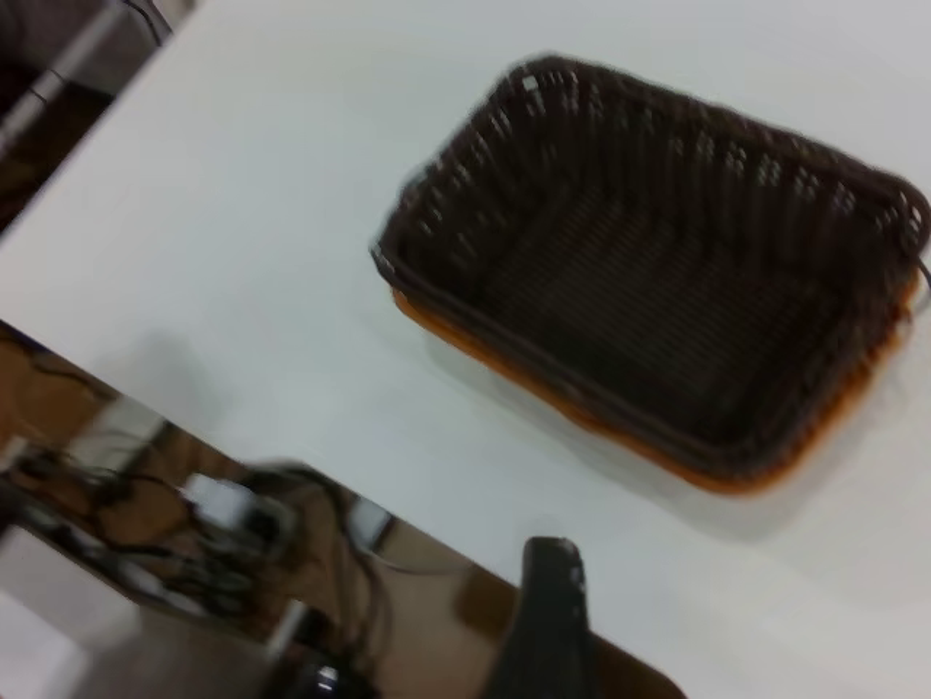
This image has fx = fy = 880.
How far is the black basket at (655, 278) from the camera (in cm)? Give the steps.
Physical span ≈ 32.1 cm
Edge pixels: (454, 137), (867, 367)
Span in pixels = √((867 − 454)² + (367 − 137)²) = 473 px
Depth = focal length × physical span / span in pixels = 880 × 32.1 / 473 = 59.7 cm
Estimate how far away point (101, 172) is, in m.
0.94
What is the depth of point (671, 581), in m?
0.57
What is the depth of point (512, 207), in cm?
71.4
